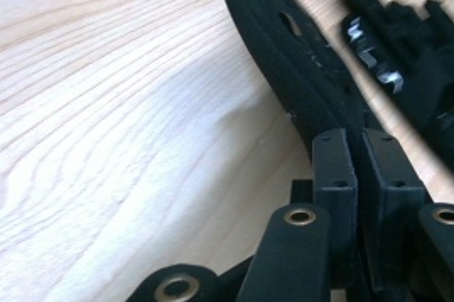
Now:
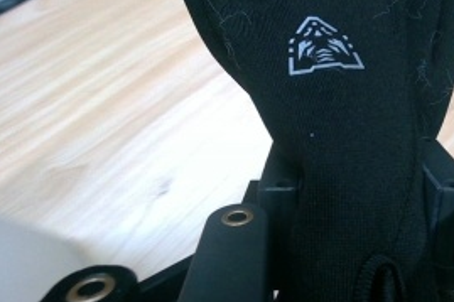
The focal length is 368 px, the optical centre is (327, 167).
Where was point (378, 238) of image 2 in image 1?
moved
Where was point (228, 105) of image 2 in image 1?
out of view
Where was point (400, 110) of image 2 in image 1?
moved
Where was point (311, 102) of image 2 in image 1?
moved
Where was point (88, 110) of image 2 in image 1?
out of view
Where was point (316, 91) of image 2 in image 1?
moved
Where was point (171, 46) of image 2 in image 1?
out of view
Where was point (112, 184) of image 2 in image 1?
out of view
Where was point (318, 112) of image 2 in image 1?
moved
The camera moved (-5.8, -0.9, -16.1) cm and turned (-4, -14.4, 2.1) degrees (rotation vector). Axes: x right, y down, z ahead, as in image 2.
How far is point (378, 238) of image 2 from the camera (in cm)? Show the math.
In image 1: it moved, so can't triangulate
Depth ≈ 8.2 cm
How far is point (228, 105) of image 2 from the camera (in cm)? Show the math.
In image 1: out of view, so can't triangulate
Depth ≈ 33.5 cm
